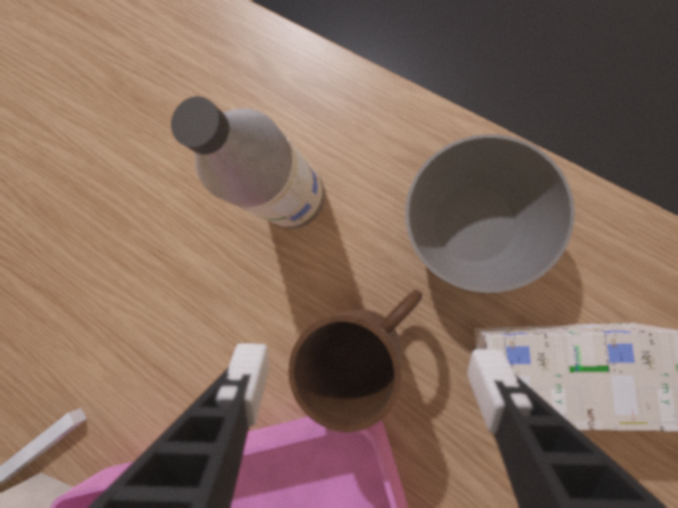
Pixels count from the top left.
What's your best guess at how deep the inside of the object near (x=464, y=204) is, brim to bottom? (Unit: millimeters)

about 59mm

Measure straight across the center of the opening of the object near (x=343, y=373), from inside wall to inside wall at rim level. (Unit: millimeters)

about 73mm

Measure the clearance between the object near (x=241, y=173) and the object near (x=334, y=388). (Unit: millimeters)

about 96mm

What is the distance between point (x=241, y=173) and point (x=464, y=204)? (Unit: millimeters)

about 214mm

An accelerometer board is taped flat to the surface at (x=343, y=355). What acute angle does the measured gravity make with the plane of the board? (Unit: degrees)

about 90 deg

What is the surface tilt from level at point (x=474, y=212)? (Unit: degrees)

about 0 deg

